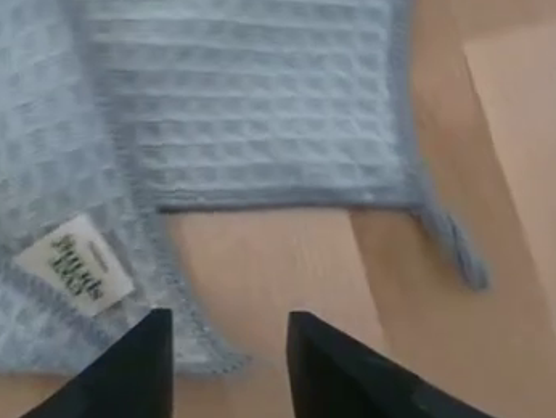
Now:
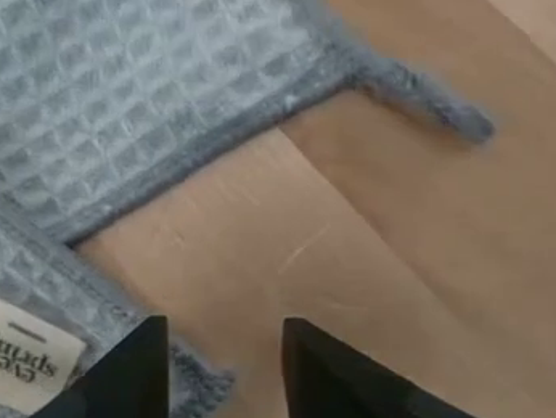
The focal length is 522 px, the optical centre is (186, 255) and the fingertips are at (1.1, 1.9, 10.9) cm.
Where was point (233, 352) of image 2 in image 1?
[248, 343]
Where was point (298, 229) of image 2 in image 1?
[326, 287]
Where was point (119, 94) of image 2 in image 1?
[254, 125]
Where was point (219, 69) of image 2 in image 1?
[333, 151]
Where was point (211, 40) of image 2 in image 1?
[336, 129]
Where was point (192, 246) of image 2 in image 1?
[247, 258]
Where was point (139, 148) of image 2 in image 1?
[249, 171]
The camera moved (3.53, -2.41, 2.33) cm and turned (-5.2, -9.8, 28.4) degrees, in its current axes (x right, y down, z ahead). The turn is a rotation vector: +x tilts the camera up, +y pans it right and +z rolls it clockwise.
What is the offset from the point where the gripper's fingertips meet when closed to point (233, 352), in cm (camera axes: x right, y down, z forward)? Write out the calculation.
Match in image 1: (248, 343)
Lens distortion: small
Without the rotation = (248, 343) rotated by (5.2, 9.8, -28.4) degrees = (361, 236)
Parallax in x = 361 − 233 = 128 px
Pixels from centre = 361 − 186 = 175 px
Depth = (focal length × move right − pixels from centre × move ahead) ÷ parallax = (522 × 3.53 − 175 × 2.33) ÷ 128 = (1842.66 − 407.75) ÷ 128 = 1434.91 ÷ 128 = 11.2 cm
Right of the camera = (x − centre x) × depth ÷ focal length = (233 − 186) × 11.2 ÷ 522 = 1.0 cm
Down from the camera = (y − centre y) × depth ÷ focal length = (352 − 255) × 11.2 ÷ 522 = 2.1 cm
Offset = (right, down, depth) − fingertips = (1.0, 2.1, 11.2) − (1.1, 1.9, 10.9) = (-0.1, 0.2, 0.3) cm
Between the fingers? yes
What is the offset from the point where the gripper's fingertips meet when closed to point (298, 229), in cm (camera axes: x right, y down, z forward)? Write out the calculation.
Match in image 1: (326, 287)
Lens distortion: small
Without the rotation = (326, 287) rotated by (5.2, 9.8, -28.4) degrees = (411, 144)
Parallax in x = 411 − 298 = 113 px
Pixels from centre = 411 − 186 = 225 px
Depth = (focal length × move right − pixels from centre × move ahead) ÷ parallax = (522 × 3.53 − 225 × 2.33) ÷ 113 = (1842.66 − 524.25) ÷ 113 = 1318.41 ÷ 113 = 11.7 cm
Right of the camera = (x − centre x) × depth ÷ focal length = (298 − 186) × 11.7 ÷ 522 = 2.5 cm
Down from the camera = (y − centre y) × depth ÷ focal length = (229 − 255) × 11.7 ÷ 522 = -0.6 cm
Offset = (right, down, depth) − fingertips = (2.5, -0.6, 11.7) − (1.1, 1.9, 10.9) = (1.4, -2.5, 0.8) cm
Between the fingers? no
